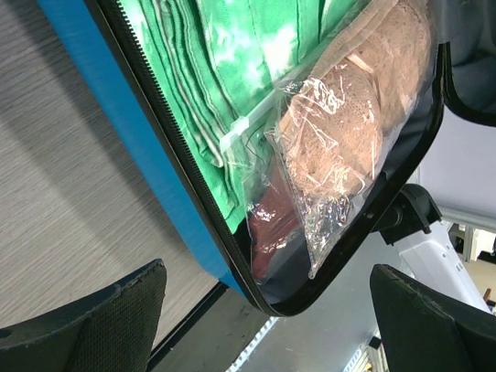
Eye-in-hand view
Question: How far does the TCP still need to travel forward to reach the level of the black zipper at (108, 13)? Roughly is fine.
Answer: 0.09 metres

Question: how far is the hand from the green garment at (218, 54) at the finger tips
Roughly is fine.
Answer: 0.14 metres

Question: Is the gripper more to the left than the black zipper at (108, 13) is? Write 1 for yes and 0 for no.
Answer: 0

